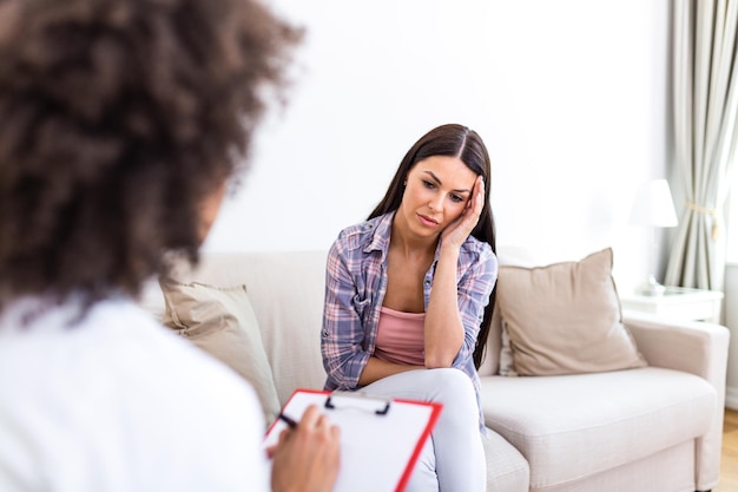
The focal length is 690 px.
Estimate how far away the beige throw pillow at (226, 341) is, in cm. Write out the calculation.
Opposite edges: (160, 284), (278, 398)
True size ≈ 39.9 cm
Size in pixels = √((278 − 160)² + (398 − 284)²) = 164 px
Depth = focal length × true size / size in pixels = 690 × 39.9 / 164 = 167.9 cm
